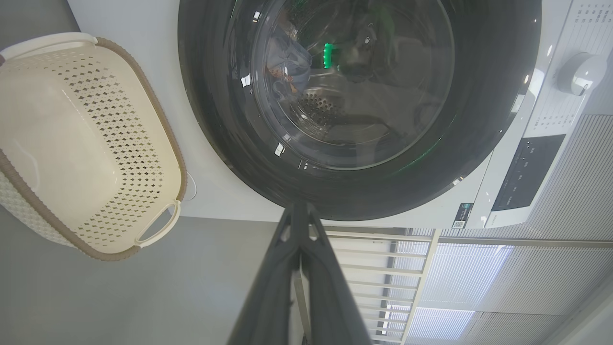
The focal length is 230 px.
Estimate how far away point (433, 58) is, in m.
0.311
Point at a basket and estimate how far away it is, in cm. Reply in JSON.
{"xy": [92, 166], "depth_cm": 41.6}
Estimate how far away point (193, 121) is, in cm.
41.6
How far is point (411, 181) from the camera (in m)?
0.372
